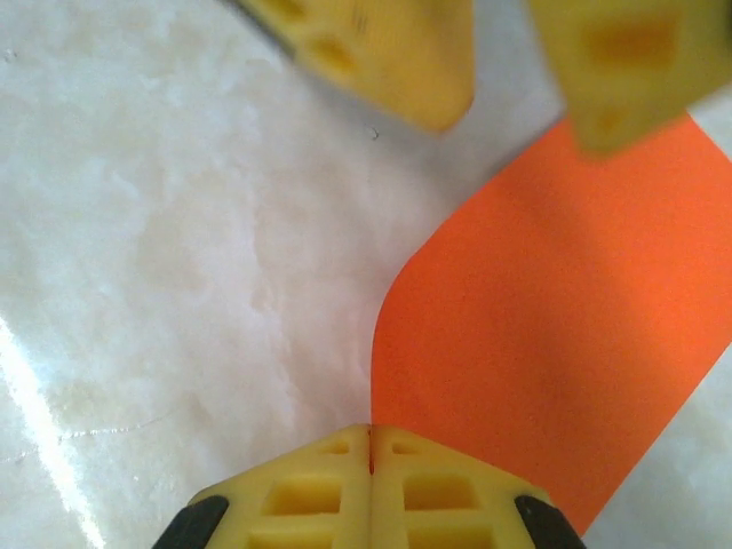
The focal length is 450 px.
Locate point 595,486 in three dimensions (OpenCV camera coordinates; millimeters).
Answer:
(69, 63, 135)

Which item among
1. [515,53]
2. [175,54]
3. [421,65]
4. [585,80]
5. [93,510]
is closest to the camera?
[585,80]

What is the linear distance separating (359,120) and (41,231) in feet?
0.321

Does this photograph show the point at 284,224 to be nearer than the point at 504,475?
No

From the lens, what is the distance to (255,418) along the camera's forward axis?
0.121 m

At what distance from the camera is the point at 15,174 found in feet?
0.399

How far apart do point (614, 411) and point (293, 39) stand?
0.454 ft

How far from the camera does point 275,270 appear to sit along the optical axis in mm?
131

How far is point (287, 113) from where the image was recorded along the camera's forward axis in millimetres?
143

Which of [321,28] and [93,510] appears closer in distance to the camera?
[321,28]

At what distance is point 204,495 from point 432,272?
9.3cm

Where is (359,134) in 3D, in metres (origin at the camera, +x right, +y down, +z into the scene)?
(-0.002, -0.047, 0.146)

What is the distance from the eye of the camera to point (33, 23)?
13.2 cm

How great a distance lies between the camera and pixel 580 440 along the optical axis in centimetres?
13.6

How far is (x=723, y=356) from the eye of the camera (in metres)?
0.158

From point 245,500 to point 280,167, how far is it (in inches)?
3.94

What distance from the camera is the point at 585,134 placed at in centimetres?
6.5
